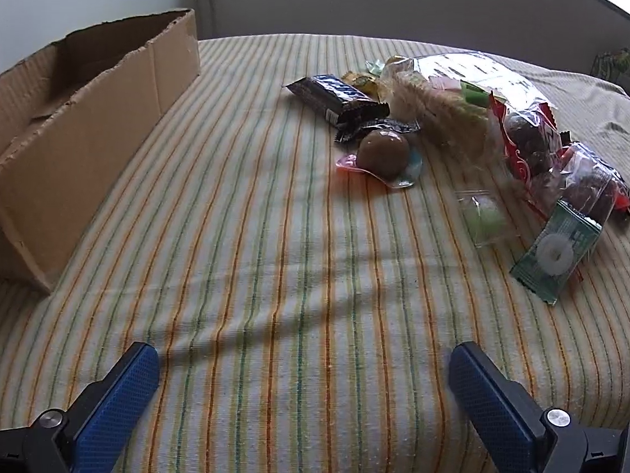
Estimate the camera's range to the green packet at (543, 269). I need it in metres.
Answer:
I'd say 0.12 m.
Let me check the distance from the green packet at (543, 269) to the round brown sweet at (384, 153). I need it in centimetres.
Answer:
They're about 9 cm apart.
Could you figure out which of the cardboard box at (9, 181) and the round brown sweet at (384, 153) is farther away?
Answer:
The round brown sweet is deeper.
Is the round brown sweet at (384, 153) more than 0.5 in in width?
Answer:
Yes.
